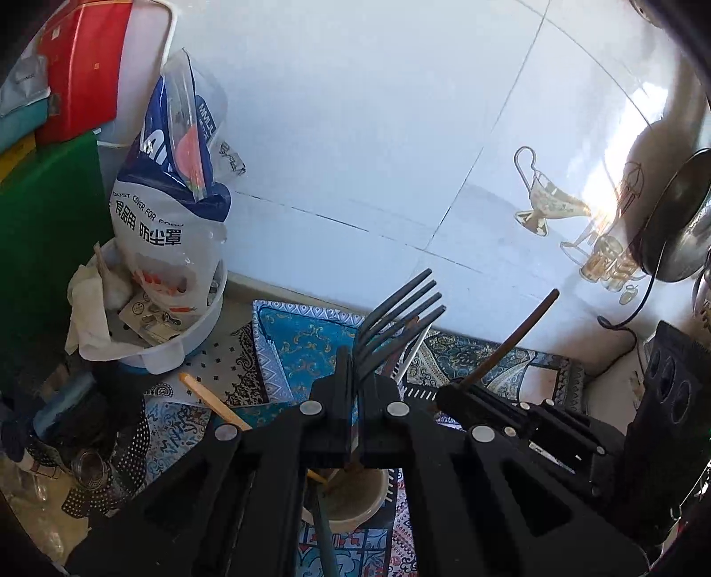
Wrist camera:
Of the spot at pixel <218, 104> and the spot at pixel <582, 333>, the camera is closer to the spot at pixel <218, 104>.
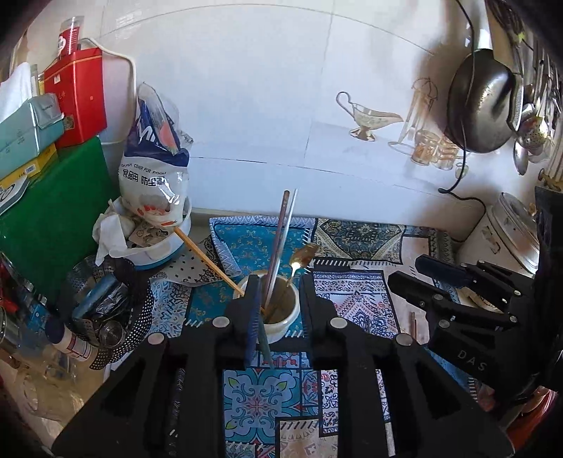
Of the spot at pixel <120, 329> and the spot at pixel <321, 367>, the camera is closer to the spot at pixel <321, 367>.
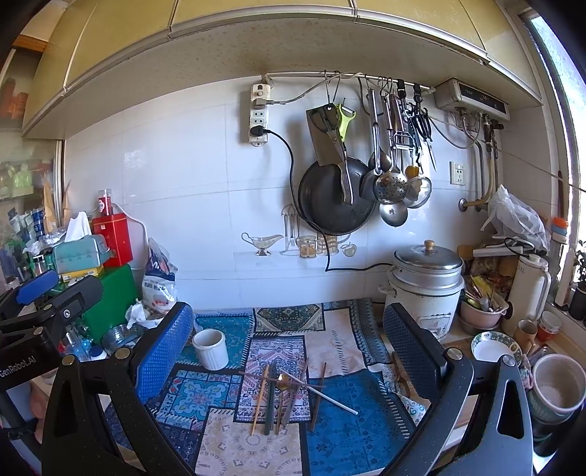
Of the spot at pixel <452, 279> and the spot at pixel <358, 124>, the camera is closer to the spot at pixel <452, 279>.
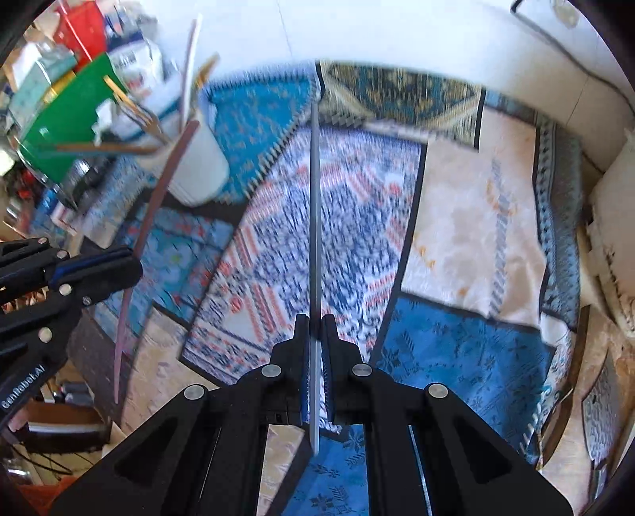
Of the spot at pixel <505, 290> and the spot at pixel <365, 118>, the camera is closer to the spot at pixel <505, 290>.
